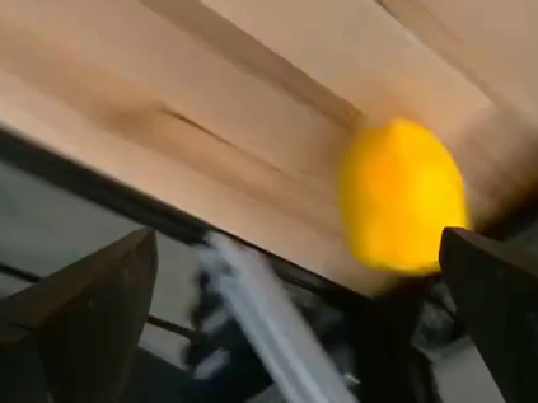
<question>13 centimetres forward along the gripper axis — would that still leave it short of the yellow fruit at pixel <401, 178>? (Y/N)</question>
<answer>N</answer>
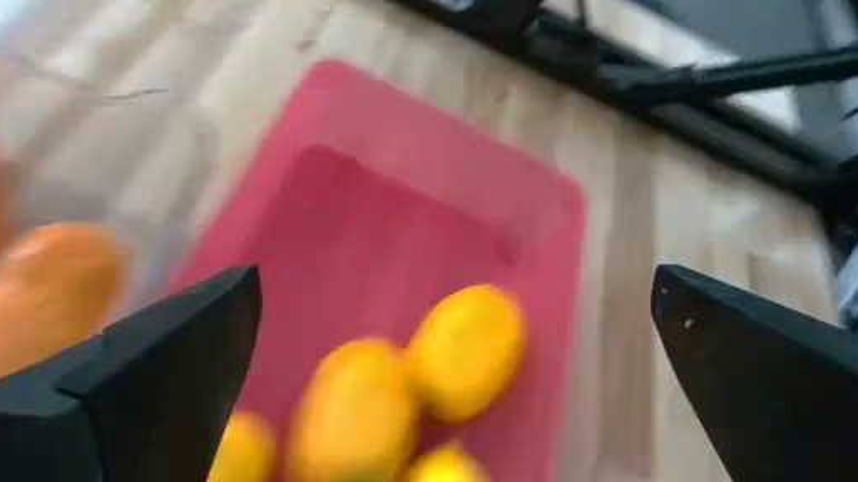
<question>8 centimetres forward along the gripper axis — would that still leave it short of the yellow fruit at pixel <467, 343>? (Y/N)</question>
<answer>Y</answer>
